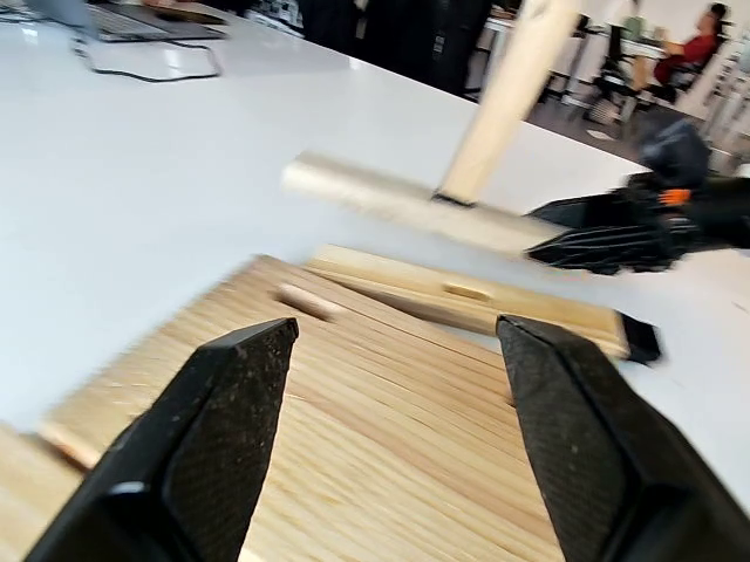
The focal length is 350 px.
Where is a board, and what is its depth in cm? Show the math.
Position in the image: (438, 295)
Opposite edges: (307, 265), (625, 339)
Span in the image = √((625 − 307)² + (339 − 265)²) = 326 px
Physical span ≈ 21.0 cm
Depth = focal length × physical span ÷ span in the image = 350 × 21.0 ÷ 326 = 22.5 cm
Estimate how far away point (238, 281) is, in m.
0.207
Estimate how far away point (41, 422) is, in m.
0.155
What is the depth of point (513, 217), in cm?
25.5
